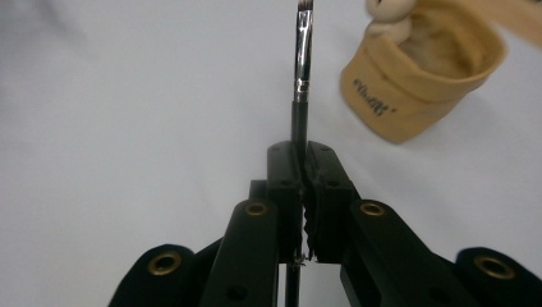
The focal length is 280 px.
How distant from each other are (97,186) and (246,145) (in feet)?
0.382

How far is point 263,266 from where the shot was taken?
0.053 meters

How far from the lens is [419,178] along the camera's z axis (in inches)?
8.10

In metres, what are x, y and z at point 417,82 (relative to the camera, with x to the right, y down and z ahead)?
(0.084, -0.041, 0.159)

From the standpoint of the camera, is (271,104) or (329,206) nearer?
(329,206)

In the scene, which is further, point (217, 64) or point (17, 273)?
point (217, 64)

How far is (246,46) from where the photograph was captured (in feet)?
0.879

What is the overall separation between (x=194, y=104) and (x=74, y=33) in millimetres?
161

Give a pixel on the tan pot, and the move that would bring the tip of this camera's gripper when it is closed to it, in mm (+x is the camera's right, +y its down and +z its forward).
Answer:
(418, 79), offset (75, -48, 45)

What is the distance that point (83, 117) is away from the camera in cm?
23.7

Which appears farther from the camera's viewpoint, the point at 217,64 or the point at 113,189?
the point at 217,64

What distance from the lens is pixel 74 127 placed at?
0.232m

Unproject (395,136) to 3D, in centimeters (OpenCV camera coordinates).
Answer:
(9.4, -1.3, 20.7)

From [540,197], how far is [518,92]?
0.095m

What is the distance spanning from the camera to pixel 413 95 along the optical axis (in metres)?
0.168

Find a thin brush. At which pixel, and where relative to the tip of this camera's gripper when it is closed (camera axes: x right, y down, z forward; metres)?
(301, 77), offset (0.001, -0.032, -0.019)

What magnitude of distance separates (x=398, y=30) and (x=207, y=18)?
19.9cm

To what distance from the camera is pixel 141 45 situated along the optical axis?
0.892ft

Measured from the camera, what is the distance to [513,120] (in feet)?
0.741
